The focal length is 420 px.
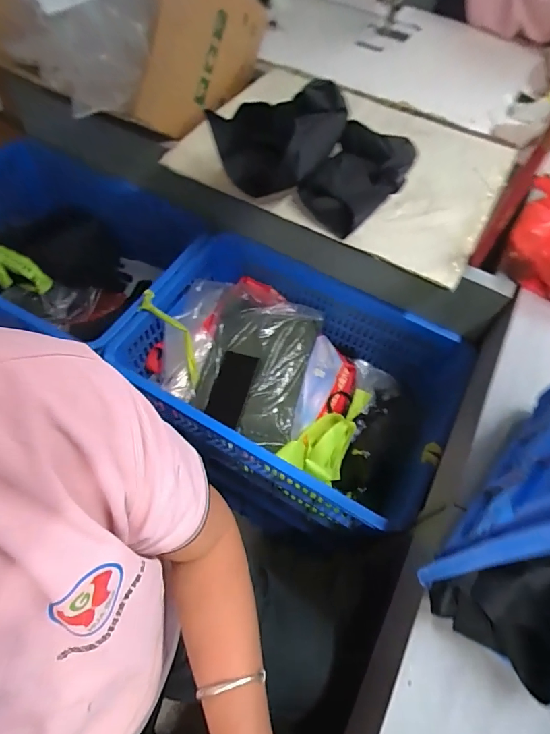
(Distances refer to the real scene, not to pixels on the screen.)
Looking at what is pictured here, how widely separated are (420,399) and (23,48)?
953mm

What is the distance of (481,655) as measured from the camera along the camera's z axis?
44.0 centimetres

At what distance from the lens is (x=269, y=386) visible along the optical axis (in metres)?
0.857

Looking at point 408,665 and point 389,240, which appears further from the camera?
point 389,240

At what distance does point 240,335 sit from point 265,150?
14.02 inches

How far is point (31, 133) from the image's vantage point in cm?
103.5

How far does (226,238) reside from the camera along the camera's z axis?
2.957 feet

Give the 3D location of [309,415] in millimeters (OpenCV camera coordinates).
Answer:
(76, 107, 921)

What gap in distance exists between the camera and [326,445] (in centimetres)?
86.3

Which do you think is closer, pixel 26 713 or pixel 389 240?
pixel 26 713

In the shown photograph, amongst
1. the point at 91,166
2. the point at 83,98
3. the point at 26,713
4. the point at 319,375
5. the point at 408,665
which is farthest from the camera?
the point at 91,166

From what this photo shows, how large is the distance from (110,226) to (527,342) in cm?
97.9

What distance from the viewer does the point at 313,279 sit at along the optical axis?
905 mm

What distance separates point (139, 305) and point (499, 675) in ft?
2.467

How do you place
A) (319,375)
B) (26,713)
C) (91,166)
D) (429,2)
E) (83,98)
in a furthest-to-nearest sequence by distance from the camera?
(429,2)
(91,166)
(319,375)
(83,98)
(26,713)

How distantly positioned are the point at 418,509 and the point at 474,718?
0.259 meters

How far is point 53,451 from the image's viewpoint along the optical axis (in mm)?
196

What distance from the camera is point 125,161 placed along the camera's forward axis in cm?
98.6

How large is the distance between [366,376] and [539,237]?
440mm

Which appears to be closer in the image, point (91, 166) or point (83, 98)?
point (83, 98)

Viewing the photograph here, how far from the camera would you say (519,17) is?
46.17 inches

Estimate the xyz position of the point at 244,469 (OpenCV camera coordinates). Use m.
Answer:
(-0.062, 0.209, 0.854)

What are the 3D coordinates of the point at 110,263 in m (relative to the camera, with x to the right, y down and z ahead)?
(-0.444, -0.280, 1.136)
